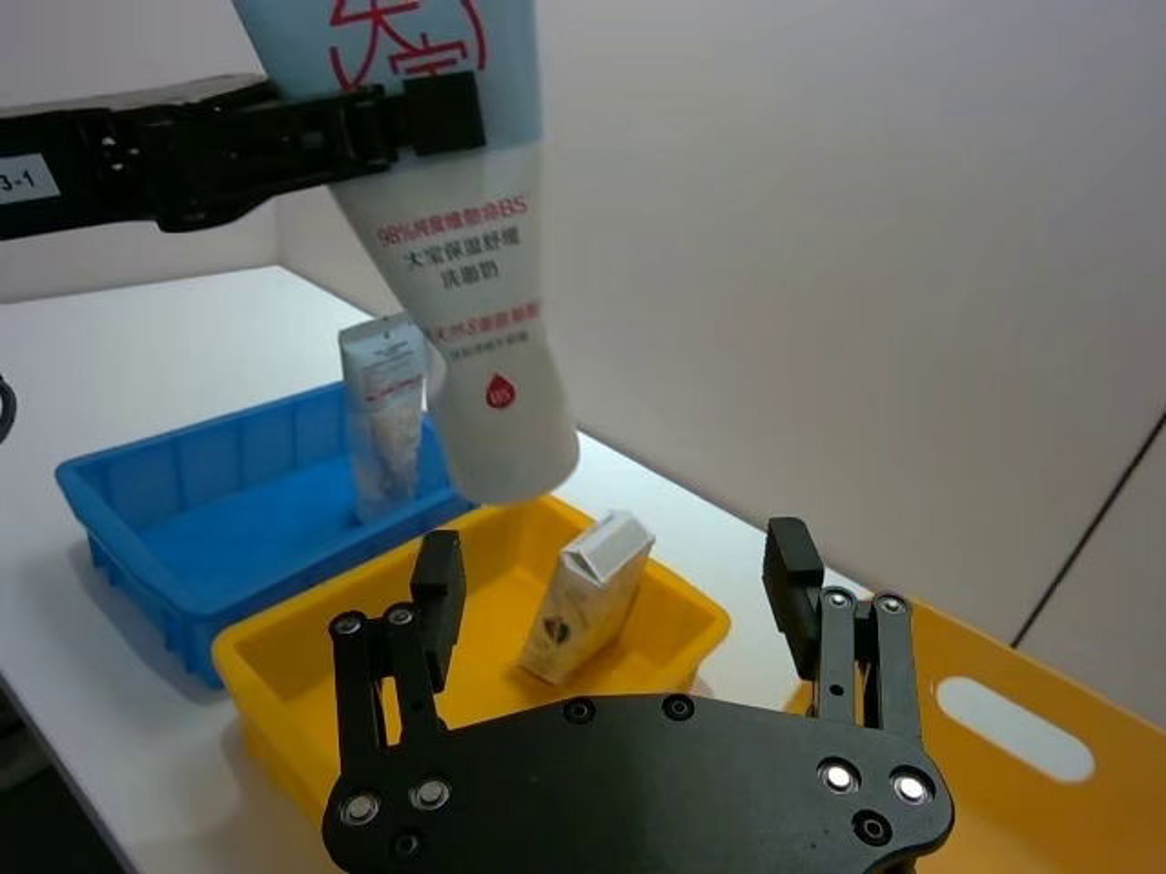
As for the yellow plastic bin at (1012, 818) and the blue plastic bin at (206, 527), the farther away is the blue plastic bin.
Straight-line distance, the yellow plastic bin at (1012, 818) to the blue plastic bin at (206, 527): fifty-six centimetres.
